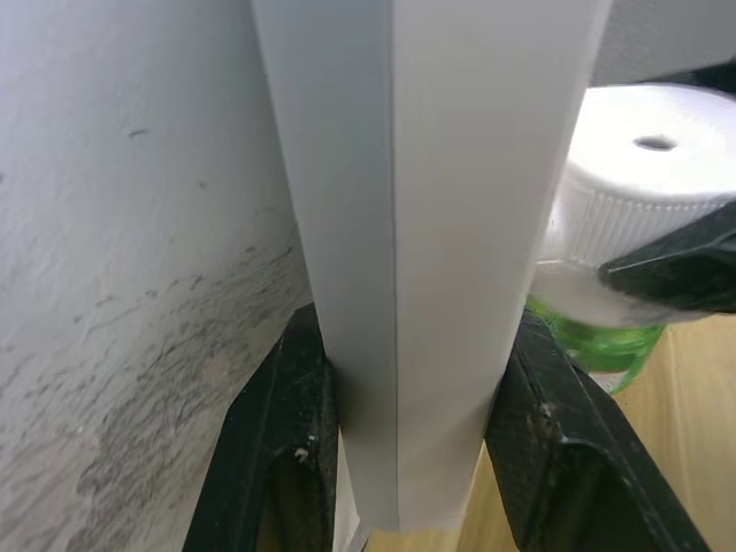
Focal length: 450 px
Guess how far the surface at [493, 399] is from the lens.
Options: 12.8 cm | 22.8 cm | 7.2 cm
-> 7.2 cm
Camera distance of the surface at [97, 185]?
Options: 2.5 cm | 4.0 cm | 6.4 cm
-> 6.4 cm
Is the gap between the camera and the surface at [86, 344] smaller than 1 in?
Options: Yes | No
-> No
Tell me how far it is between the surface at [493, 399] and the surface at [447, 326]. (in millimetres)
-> 20 mm.
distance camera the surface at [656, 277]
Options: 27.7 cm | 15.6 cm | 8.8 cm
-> 8.8 cm
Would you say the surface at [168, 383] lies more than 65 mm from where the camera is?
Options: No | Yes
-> Yes
